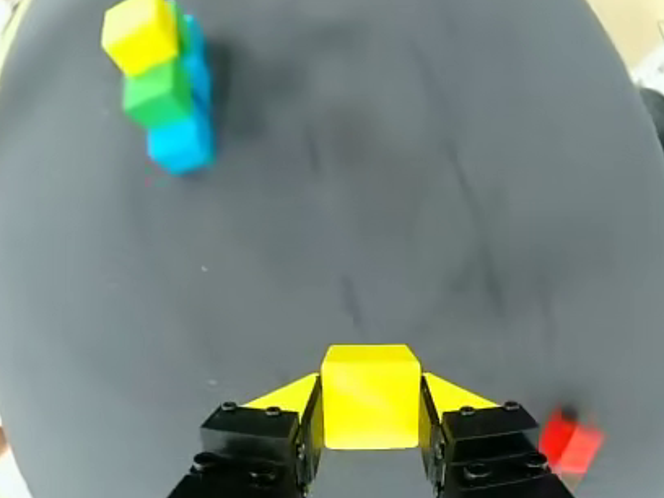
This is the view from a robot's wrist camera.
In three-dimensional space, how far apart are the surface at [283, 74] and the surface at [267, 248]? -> 11.5 cm
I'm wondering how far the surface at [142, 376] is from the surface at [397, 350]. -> 17.4 cm
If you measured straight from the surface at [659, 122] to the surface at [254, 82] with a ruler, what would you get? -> 105.6 cm
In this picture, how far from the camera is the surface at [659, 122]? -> 58.3 cm
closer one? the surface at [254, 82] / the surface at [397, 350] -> the surface at [397, 350]
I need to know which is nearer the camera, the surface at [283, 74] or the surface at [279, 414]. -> the surface at [279, 414]
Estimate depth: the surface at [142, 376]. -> 19.2 cm
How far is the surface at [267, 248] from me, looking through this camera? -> 19.6 cm
